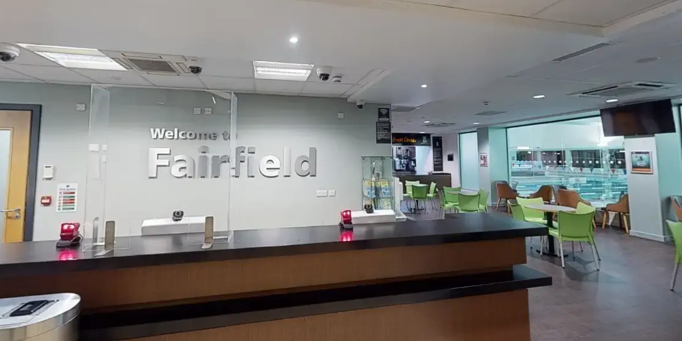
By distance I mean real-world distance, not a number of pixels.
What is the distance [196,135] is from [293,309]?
3620 millimetres

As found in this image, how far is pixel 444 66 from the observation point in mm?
3403

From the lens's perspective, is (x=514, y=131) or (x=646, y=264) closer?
(x=646, y=264)

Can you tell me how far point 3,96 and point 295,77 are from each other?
373cm

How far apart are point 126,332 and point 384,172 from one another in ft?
14.4

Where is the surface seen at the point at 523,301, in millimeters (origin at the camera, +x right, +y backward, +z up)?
(1308, -2269, -940)

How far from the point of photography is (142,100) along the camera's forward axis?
365 cm

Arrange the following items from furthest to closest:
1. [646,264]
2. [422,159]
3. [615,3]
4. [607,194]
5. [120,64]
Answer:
[422,159]
[607,194]
[646,264]
[120,64]
[615,3]

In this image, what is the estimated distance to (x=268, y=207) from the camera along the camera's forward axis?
489 centimetres

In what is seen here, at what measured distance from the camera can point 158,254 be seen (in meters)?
1.61

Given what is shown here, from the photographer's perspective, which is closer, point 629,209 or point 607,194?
point 629,209

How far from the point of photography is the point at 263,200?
4879 mm

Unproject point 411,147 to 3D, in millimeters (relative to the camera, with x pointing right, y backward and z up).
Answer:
(3298, -14734, 1087)

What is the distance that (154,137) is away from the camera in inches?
169

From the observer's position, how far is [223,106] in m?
2.79

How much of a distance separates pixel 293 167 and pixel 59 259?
356cm

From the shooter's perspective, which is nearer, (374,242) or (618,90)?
(374,242)

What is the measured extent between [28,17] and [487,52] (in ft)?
12.0

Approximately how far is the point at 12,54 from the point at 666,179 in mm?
10435

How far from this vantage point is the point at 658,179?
6437 mm

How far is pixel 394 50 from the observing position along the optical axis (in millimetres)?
2906

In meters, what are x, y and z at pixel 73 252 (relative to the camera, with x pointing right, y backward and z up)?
(-1.45, -1.67, -0.44)

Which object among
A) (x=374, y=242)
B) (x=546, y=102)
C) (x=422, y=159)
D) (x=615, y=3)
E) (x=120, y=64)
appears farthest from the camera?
(x=422, y=159)
